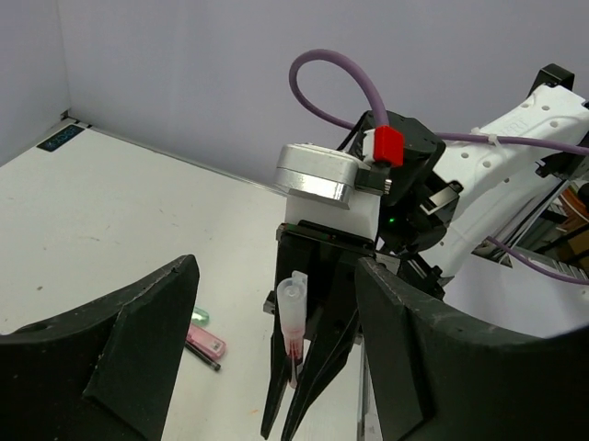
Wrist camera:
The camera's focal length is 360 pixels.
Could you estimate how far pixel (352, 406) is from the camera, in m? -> approximately 0.505 meters
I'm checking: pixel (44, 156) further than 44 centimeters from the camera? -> yes
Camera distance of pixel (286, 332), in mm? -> approximately 163 millimeters
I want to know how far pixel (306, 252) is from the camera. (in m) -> approximately 0.216 meters
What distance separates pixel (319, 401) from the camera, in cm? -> approximately 49.7 centimeters
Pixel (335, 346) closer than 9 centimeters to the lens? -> no
